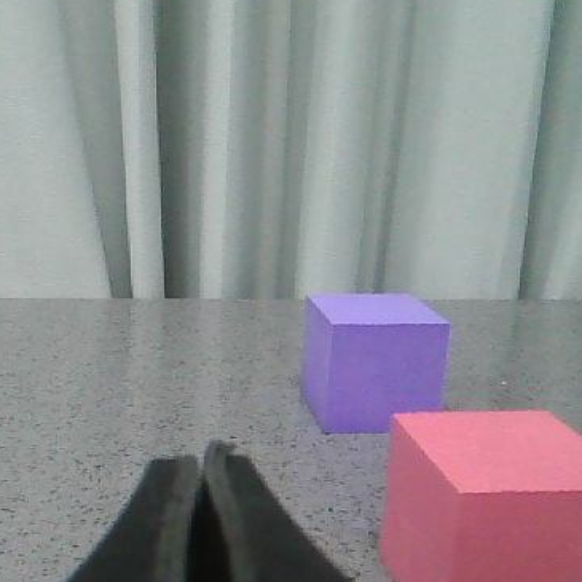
In the real world, how wide is the purple cube at (375,353)?
(a) 7.8 cm
(b) 3.7 cm

(a)

Between the pink-red cube at (512,525) and the purple cube at (375,353), which is further from where the shot was taken?
(a) the pink-red cube
(b) the purple cube

(b)

Roughly how far is the pink-red cube at (512,525) from the purple cube at (375,353) in the actual scene?
(a) 16.7 cm
(b) 8.7 cm

(a)

